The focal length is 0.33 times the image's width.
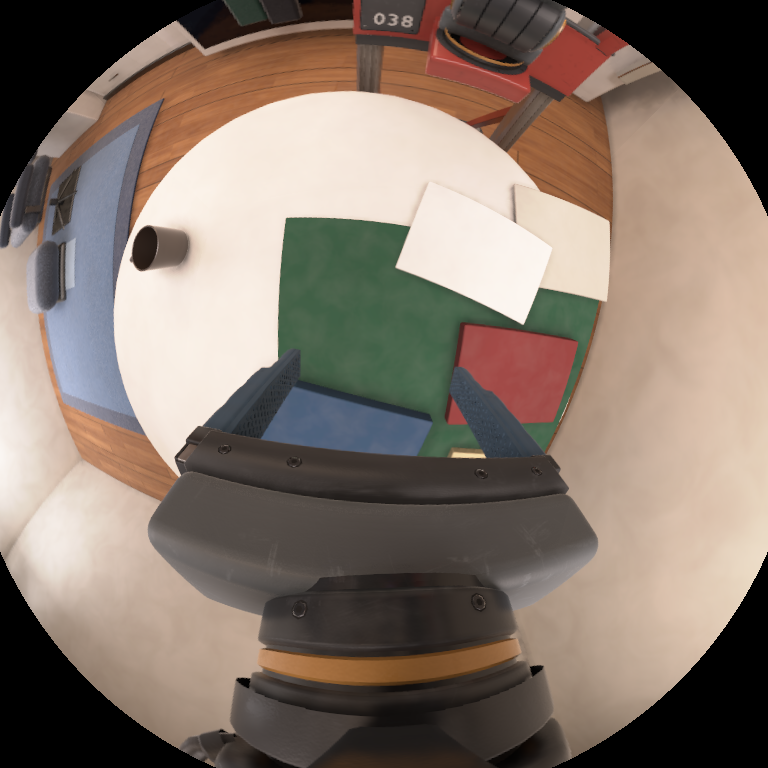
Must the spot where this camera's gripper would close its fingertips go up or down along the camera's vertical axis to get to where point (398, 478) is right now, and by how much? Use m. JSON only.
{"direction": "down", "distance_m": 0.038}

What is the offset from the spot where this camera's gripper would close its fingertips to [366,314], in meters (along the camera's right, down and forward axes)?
(-0.024, -0.107, 0.210)

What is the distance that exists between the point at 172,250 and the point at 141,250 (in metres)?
0.081

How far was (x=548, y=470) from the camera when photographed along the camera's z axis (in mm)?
77

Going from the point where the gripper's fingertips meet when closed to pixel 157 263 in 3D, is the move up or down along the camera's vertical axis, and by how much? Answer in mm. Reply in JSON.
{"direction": "up", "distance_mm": 198}

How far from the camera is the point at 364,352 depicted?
1.463 feet

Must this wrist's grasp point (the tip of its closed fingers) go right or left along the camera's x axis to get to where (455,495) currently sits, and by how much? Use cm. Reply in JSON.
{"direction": "right", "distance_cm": 2.6}

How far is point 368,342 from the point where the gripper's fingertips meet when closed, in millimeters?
240

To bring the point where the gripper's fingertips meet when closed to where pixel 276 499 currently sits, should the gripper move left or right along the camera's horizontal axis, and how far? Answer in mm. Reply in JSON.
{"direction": "left", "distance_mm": 21}

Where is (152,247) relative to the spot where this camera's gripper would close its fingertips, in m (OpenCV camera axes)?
(-0.447, -0.256, 0.084)

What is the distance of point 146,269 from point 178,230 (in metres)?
0.102

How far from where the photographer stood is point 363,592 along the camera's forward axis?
0.106 feet

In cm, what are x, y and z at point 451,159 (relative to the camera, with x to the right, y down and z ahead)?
(11.8, -39.1, 30.6)

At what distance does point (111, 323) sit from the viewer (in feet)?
3.305

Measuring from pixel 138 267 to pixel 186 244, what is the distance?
10.6cm

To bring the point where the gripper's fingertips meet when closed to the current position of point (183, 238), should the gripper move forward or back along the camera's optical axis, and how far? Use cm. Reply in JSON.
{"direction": "forward", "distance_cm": 10.5}

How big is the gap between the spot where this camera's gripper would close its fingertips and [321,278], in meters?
0.264

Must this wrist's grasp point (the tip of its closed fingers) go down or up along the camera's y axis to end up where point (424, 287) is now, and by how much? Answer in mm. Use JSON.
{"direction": "up", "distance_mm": 152}

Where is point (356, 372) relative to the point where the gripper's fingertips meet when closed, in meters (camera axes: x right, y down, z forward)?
(-0.045, -0.010, 0.253)

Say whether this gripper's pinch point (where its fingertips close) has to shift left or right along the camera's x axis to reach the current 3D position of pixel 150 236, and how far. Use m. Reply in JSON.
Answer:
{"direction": "left", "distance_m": 0.433}
